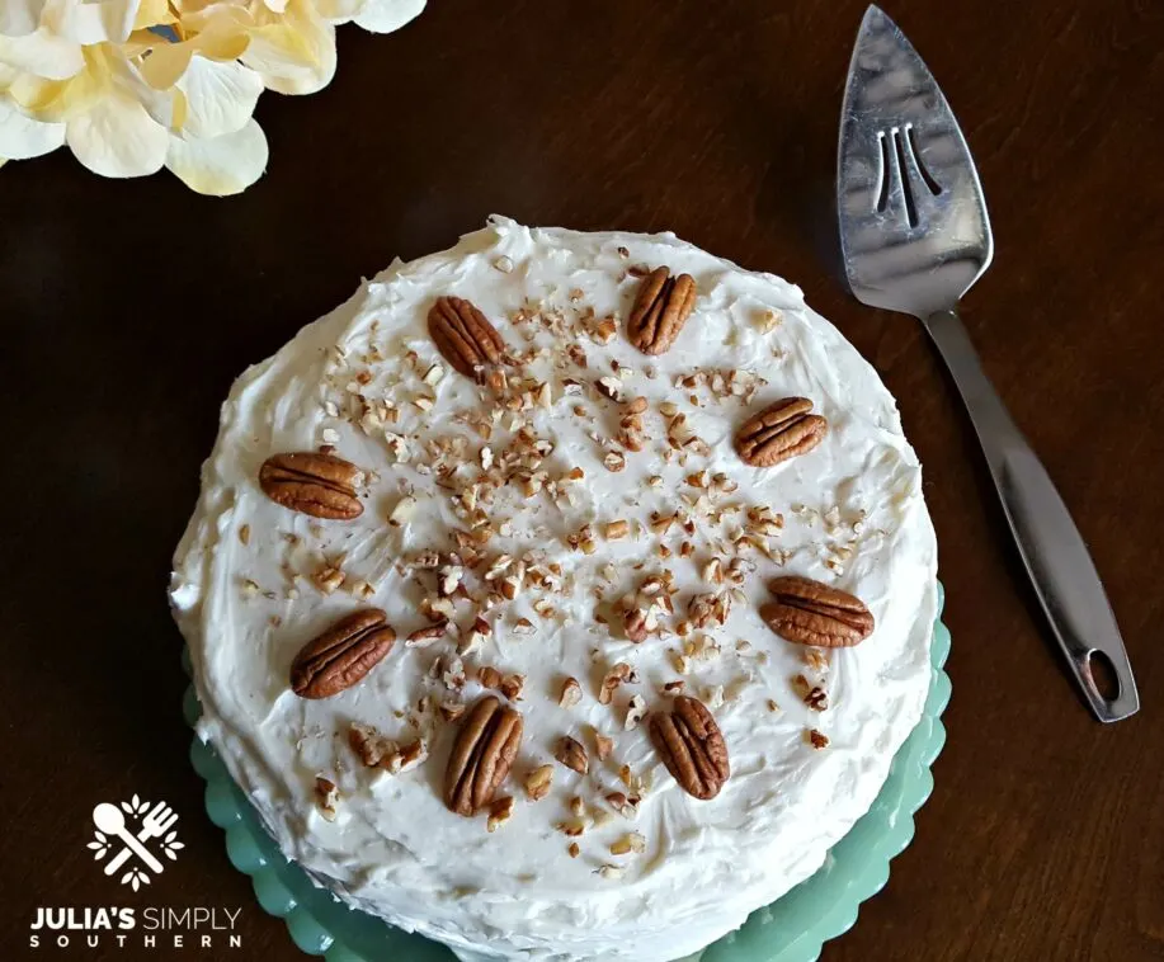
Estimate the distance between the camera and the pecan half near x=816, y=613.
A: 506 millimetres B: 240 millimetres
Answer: A
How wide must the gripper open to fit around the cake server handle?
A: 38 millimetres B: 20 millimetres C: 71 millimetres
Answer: B
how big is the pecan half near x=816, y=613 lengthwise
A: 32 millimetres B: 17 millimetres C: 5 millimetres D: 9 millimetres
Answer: A
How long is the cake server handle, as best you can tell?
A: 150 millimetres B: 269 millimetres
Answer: A
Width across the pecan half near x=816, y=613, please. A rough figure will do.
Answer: 18 millimetres.
